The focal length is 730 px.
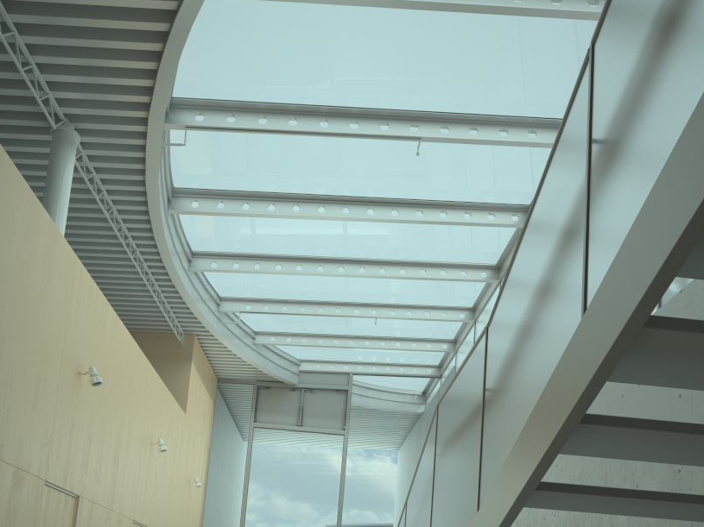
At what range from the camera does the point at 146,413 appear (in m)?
9.59

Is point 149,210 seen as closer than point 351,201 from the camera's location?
Yes

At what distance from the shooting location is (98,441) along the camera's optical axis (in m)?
7.58

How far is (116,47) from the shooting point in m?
6.53

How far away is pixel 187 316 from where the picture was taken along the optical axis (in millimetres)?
12043

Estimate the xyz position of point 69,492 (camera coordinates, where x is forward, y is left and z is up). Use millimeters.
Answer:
(6758, 2698, -2101)

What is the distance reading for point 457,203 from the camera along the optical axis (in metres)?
9.64

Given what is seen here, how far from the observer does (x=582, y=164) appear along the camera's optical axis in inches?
105

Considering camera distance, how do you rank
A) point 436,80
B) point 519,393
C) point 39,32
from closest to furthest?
point 519,393 → point 39,32 → point 436,80

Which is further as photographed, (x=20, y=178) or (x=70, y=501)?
(x=70, y=501)

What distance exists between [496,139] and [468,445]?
473cm

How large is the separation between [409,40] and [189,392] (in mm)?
7397

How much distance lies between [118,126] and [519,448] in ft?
18.8

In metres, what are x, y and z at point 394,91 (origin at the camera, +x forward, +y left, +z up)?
(7.77, -0.41, 1.54)

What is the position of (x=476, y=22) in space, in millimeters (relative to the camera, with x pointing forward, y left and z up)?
(6961, -1040, 1894)

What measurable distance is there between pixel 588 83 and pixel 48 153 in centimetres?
650

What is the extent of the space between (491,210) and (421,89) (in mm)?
2441

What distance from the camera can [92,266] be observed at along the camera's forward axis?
10.4m

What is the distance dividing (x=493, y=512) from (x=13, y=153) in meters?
6.64

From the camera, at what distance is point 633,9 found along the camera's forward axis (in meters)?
2.43

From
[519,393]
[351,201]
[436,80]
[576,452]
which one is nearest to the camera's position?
[576,452]

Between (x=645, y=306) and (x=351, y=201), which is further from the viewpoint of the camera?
(x=351, y=201)

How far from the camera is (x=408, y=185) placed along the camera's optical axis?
9.28m
